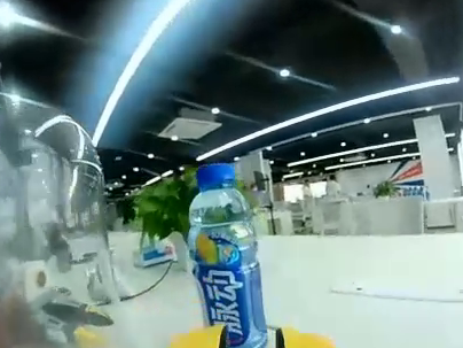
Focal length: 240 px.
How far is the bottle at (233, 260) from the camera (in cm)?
23.3
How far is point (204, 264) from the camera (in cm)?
21.9
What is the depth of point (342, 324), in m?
0.30
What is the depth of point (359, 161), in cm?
513.8
